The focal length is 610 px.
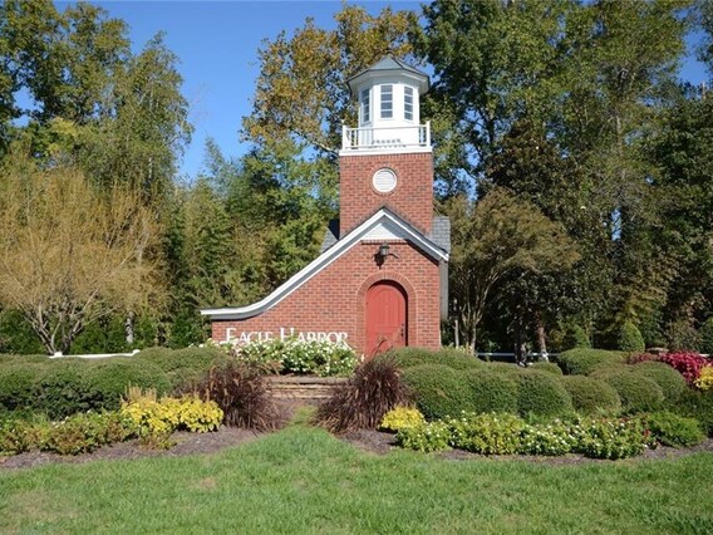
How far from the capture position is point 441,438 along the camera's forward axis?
7.67 metres

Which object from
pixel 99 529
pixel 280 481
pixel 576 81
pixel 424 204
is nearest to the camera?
pixel 99 529

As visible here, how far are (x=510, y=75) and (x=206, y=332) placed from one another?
17658 millimetres

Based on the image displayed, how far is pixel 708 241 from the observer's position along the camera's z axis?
2513 cm

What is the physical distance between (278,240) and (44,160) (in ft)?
39.8

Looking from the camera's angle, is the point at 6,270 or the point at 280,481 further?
the point at 6,270

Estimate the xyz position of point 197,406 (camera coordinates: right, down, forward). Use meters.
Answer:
(-2.19, 1.91, 8.31)

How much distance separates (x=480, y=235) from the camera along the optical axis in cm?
2133

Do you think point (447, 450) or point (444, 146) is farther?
point (444, 146)

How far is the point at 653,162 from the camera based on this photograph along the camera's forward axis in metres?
27.9

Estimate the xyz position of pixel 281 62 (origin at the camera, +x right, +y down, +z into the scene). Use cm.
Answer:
(-374, -1025, 3022)

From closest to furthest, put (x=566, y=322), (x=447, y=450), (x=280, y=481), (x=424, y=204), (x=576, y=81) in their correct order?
(x=280, y=481), (x=447, y=450), (x=424, y=204), (x=566, y=322), (x=576, y=81)

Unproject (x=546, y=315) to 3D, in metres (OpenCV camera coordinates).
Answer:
(7.22, 1.84, 23.28)

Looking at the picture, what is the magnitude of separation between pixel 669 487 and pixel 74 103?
105 ft

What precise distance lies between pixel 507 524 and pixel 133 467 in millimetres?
4018

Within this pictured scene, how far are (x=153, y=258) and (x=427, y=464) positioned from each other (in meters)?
19.9

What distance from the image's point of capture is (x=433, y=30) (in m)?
28.8

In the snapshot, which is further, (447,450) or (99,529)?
(447,450)

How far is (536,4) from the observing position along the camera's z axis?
1142 inches

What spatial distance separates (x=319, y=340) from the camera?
14.4m

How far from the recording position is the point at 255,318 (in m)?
16.0

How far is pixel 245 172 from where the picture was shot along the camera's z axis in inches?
1146

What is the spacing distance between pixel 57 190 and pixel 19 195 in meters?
1.90
